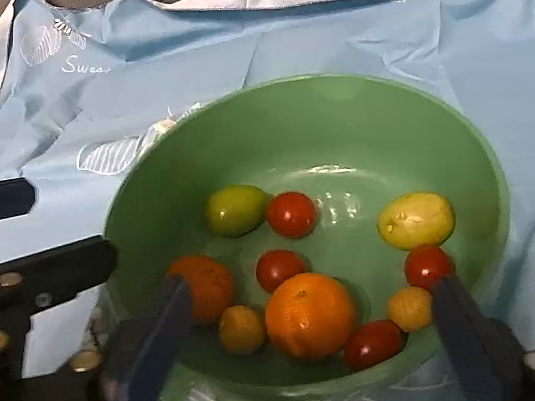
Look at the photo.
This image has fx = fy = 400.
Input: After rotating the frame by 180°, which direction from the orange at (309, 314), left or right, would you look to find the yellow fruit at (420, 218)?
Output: left
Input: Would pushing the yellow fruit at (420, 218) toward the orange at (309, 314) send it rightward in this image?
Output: no
